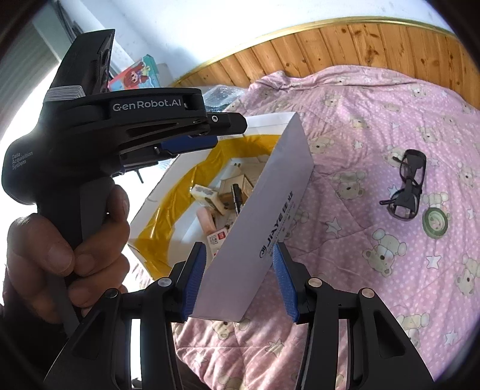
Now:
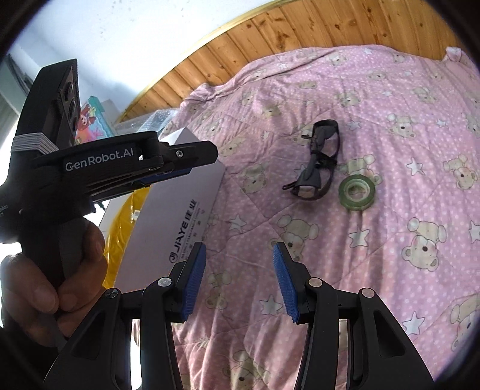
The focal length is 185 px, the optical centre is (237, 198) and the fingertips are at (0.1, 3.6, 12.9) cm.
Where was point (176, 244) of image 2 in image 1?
[269, 237]
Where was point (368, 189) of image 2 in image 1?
[443, 222]
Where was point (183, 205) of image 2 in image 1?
[284, 195]
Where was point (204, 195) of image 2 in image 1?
[298, 189]
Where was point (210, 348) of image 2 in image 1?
[288, 353]
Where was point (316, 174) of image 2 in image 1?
[412, 199]
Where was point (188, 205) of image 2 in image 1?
[287, 196]
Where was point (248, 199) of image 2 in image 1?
[343, 204]
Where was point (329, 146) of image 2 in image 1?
[417, 175]
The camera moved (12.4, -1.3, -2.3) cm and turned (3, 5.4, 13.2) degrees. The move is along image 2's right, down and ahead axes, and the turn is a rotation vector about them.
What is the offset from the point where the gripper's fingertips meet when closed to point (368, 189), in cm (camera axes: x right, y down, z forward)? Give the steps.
Match in image 1: (443, 222)
Lens distortion: too large to triangulate
Depth ~ 18.2 cm
Right of the camera ~ 15.7 cm
Down from the camera ~ -1.1 cm
Offset = (right, down, depth) - fingertips = (15.7, -1.1, 18.2) - (0.1, 3.6, 12.9) = (15.6, -4.7, 5.3) cm
Is that point where the fingertips would close? no
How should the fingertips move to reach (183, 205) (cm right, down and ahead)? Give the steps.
Match in image 1: (284, 195)
Lens distortion: small
Without the rotation = (284, 195) rotated by (-3, -5.4, -13.2) degrees = (265, 196)
Shift in x = 265 - 183 = 82 px
Pixels from centre = 265 - 237 = 28 px
Depth = (focal length * move right - pixels from centre * move ahead) / shift = (185 * 12.4 - 28 * (-2.3)) / 82 = (2294 - (-64.4)) / 82 = 2358.4 / 82 = 28.8 cm
Right of the camera ~ -8.6 cm
Down from the camera ~ 1.2 cm
Offset = (right, down, depth) - fingertips = (-8.6, 1.2, 28.8) - (0.1, 3.6, 12.9) = (-8.7, -2.4, 15.9) cm
Is that point where the fingertips would close? no
